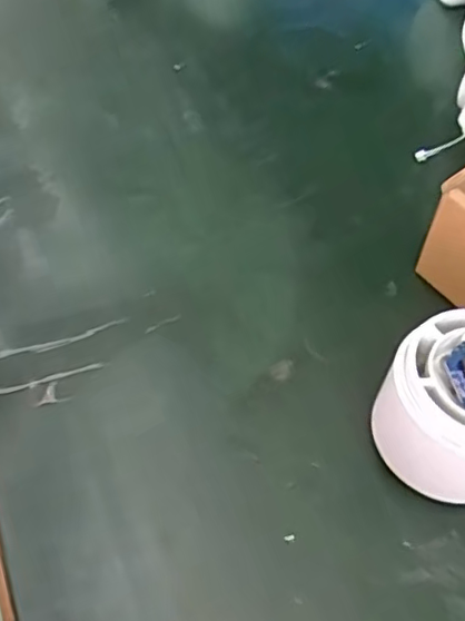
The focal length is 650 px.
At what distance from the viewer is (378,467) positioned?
0.26m

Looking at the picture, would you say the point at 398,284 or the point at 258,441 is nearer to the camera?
the point at 258,441

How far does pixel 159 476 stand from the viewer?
0.25 m

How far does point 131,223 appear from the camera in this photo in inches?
12.96

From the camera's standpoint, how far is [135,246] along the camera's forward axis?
319mm

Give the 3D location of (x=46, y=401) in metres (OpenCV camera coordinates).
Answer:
(-0.078, 0.038, 0.268)

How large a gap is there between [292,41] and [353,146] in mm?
116

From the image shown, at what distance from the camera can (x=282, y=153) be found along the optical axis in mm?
381

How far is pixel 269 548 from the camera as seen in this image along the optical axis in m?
0.24

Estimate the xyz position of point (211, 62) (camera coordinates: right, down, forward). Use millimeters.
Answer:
(-14, -164, 434)

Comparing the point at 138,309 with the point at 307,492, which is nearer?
the point at 307,492

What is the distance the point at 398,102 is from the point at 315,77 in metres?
0.06

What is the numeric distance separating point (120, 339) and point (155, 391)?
3.3cm

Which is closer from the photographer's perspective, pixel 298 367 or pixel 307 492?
pixel 307 492

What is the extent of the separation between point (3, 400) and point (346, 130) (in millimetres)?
247

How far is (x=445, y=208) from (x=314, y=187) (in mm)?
86

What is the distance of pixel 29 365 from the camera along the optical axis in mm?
276

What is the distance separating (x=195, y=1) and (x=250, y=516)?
40.8cm

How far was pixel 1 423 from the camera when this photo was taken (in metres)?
0.26

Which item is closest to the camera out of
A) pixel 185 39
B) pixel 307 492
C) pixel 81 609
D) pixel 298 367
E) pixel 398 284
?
pixel 81 609

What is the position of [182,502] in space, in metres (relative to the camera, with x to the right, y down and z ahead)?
(-0.019, 0.072, 0.244)

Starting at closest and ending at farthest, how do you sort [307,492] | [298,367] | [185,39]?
[307,492], [298,367], [185,39]

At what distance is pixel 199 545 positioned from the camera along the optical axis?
236 mm
